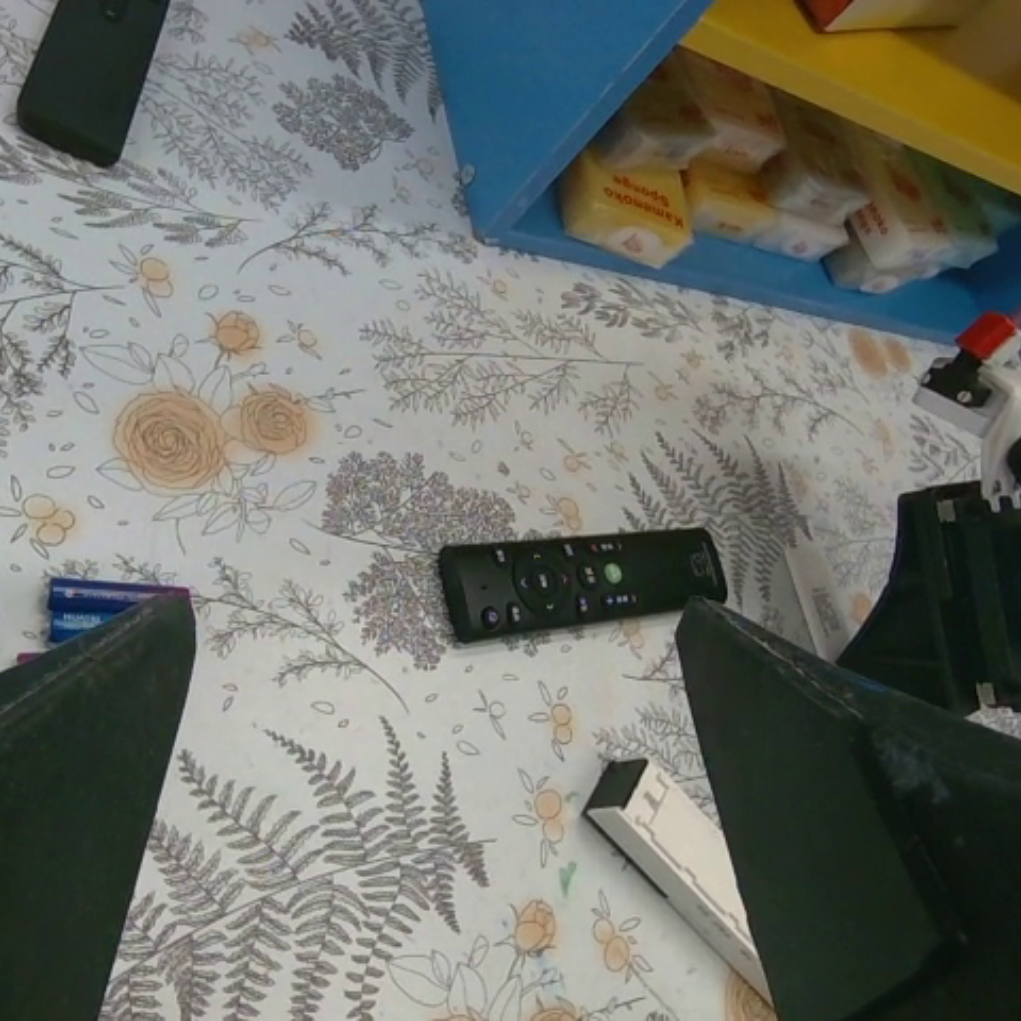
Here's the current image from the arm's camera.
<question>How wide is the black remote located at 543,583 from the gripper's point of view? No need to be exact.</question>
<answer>4 cm.</answer>
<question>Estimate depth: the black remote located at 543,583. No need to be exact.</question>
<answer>34 cm.</answer>
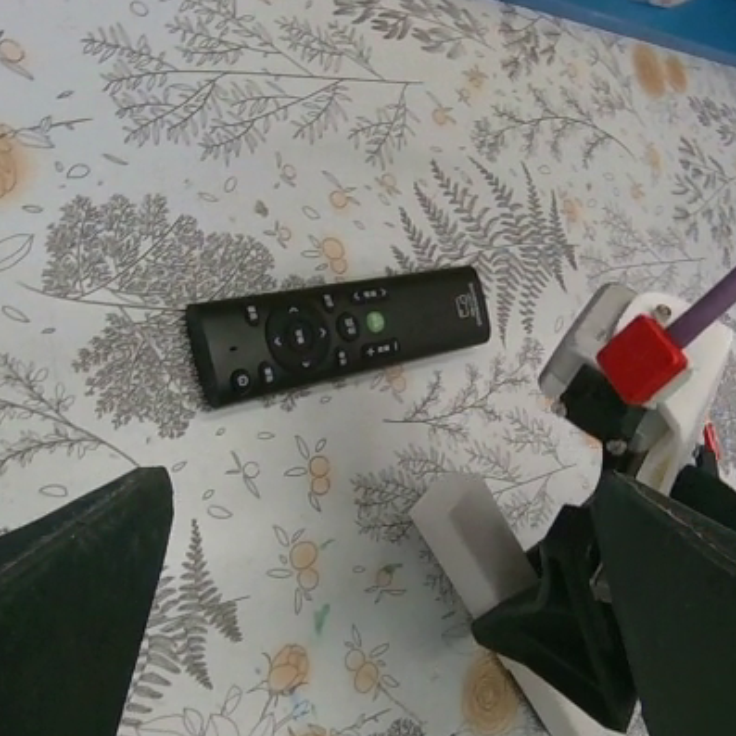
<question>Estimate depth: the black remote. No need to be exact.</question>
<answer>28 cm.</answer>
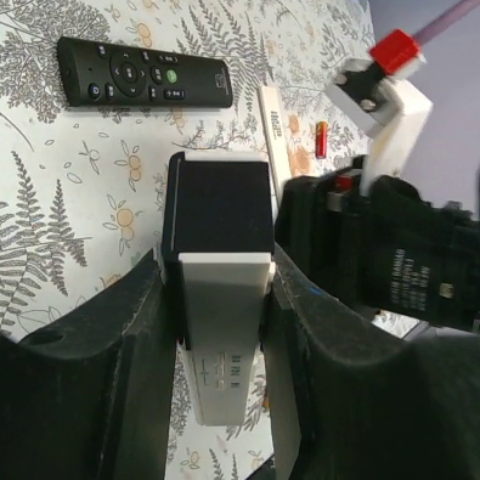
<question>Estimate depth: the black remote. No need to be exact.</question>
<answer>27 cm.</answer>
